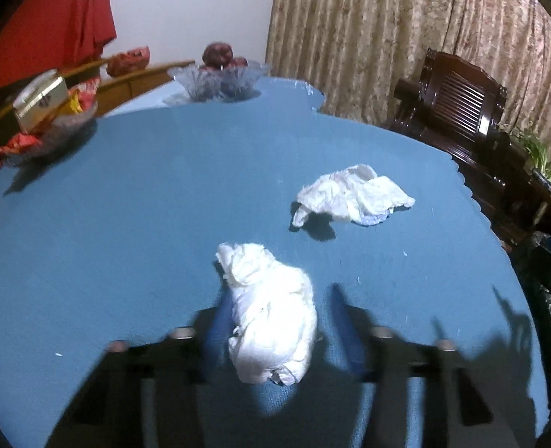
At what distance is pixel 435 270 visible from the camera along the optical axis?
0.165 m

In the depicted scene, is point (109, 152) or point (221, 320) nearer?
point (221, 320)

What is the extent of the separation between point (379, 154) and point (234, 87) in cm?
36.3

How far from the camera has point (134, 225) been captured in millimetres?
177

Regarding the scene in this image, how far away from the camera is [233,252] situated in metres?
0.132

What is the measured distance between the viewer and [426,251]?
0.593 ft

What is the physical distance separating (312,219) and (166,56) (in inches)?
68.23

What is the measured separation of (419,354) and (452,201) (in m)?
0.289

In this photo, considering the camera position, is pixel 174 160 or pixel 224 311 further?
pixel 174 160

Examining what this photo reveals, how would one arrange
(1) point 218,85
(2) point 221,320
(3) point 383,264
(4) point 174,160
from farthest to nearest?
(1) point 218,85
(4) point 174,160
(3) point 383,264
(2) point 221,320

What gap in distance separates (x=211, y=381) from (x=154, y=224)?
137mm

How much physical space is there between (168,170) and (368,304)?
0.245 meters

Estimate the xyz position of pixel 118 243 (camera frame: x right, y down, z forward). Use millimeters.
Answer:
(-134, 16, 160)

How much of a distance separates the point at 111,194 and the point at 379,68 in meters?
2.100

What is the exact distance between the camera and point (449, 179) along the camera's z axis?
0.297 m

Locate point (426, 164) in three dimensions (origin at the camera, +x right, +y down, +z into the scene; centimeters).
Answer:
(25.2, -10.3, 31.3)

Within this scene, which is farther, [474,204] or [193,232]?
[474,204]

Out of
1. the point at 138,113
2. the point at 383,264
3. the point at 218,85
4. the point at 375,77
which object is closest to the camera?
the point at 383,264

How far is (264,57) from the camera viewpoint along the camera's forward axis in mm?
1938

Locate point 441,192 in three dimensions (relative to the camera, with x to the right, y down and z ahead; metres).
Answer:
(0.241, -0.048, 0.265)

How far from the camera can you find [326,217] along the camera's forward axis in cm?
20.1

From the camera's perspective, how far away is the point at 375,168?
27.9 cm

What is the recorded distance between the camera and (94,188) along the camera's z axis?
0.692 ft
